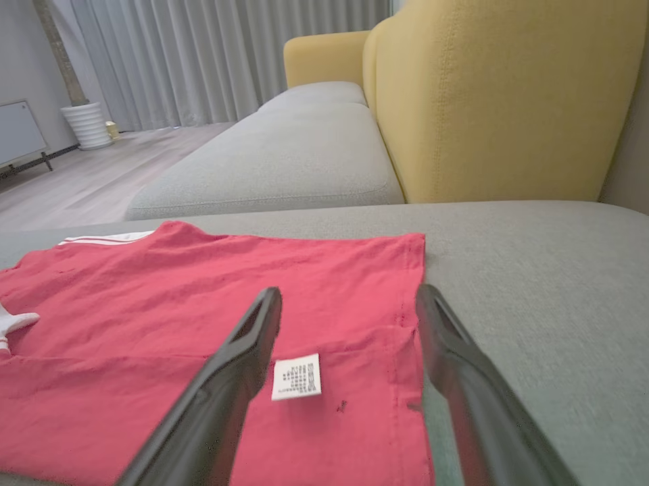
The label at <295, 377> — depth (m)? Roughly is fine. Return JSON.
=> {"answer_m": 0.18}
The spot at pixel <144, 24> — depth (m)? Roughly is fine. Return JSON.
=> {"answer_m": 3.46}
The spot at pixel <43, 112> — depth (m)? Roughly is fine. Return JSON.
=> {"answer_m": 2.98}
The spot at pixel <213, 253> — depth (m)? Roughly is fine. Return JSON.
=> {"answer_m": 0.33}
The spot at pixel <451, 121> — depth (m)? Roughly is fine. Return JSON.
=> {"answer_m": 0.50}
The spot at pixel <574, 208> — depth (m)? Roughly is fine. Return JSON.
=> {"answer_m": 0.41}
